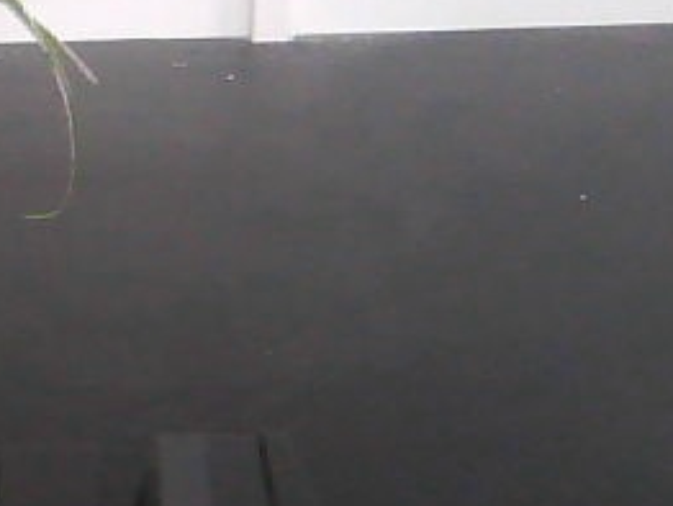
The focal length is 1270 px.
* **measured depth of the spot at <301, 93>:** 751 mm
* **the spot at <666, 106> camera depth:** 755 mm
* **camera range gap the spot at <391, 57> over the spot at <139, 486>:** 713 mm
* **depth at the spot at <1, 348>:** 476 mm
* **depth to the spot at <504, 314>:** 526 mm
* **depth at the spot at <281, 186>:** 630 mm
